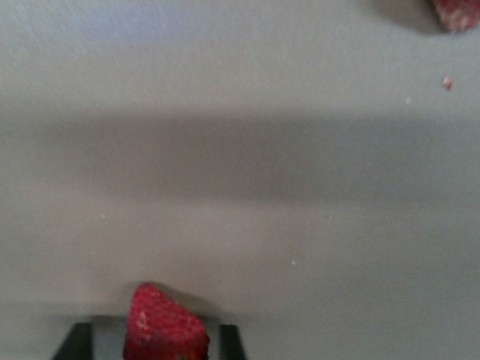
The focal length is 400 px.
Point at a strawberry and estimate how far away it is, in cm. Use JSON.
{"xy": [165, 350], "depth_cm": 13.7}
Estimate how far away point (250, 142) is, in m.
0.128
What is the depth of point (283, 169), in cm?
13.1
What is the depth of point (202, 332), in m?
0.144
